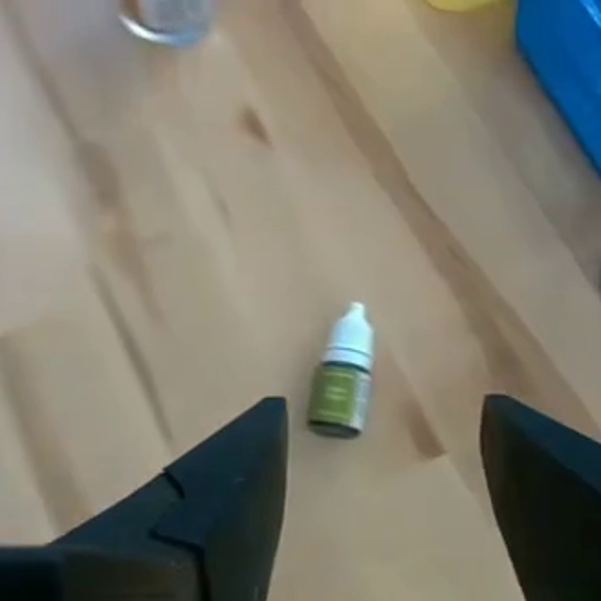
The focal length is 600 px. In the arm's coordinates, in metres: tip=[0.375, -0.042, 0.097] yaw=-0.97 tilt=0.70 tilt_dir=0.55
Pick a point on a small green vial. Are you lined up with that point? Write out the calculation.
Small green vial: at (338, 405)
Where the gripper would land if it went straight down: (357, 481)
Error right in the image ~ -0.008 m
Error up in the image ~ 0.022 m
Image right, in the arm's axes = (cos(yaw), sin(yaw)) = (cos(-0.97), sin(-0.97)) = (0.565, -0.825)
Image up, in the arm's axes = (-sin(yaw), cos(yaw)) = (0.825, 0.565)
Move = error right * image right + error up * image up = -0.008 * (0.565, -0.825) + 0.022 * (0.825, 0.565) = (0.014, 0.019) m
Goal = tip + move = (0.375, -0.042) + (0.014, 0.019) = (0.389, -0.023) m
Distance to move = sqrt(0.014**2 + 0.019**2) = 0.024 m
Lined up (within 0.02 m)? 0.024 >= 0.02, so no
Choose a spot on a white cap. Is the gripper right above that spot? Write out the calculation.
White cap: at (350, 345)
Where the gripper would land if it went straight down: (357, 481)
Error right in the image ~ -0.002 m
Error up in the image ~ 0.044 m
Image right, in the arm's axes = (cos(yaw), sin(yaw)) = (cos(-0.97), sin(-0.97)) = (0.565, -0.825)
Image up, in the arm's axes = (-sin(yaw), cos(yaw)) = (0.825, 0.565)
Move = error right * image right + error up * image up = -0.002 * (0.565, -0.825) + 0.044 * (0.825, 0.565) = (0.035, 0.027) m
Goal = tip + move = (0.375, -0.042) + (0.035, 0.027) = (0.410, -0.015) m
Distance to move = sqrt(0.035**2 + 0.027**2) = 0.044 m
Lined up (within 0.02 m)? 0.044 >= 0.02, so no
